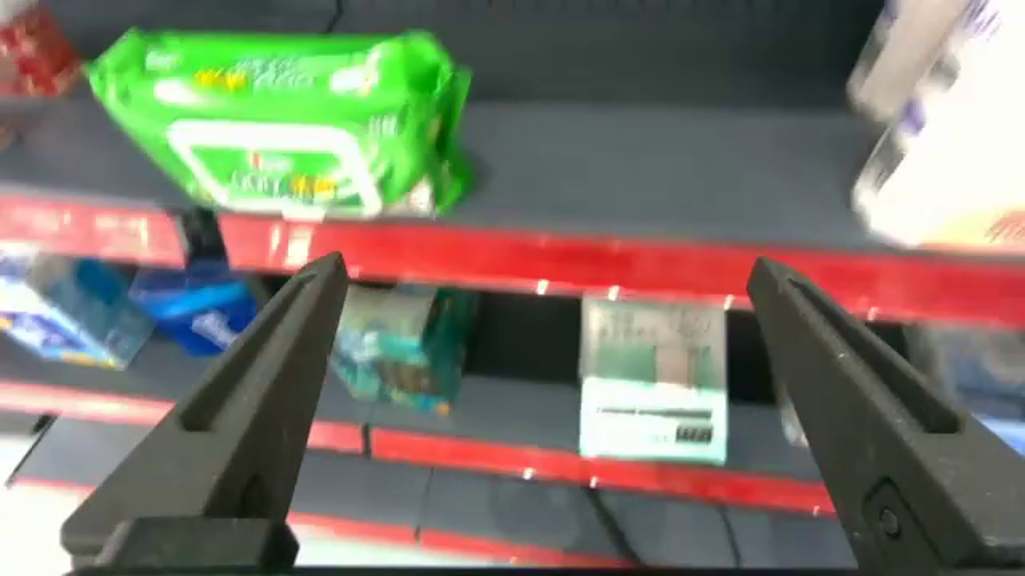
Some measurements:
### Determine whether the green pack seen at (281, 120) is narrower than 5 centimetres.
no

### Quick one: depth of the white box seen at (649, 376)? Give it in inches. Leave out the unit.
24.8

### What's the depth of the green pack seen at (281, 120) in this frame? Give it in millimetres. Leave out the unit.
286

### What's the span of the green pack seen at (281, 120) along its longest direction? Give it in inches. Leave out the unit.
7.9

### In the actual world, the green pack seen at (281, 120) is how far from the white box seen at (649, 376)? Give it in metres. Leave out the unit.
0.490

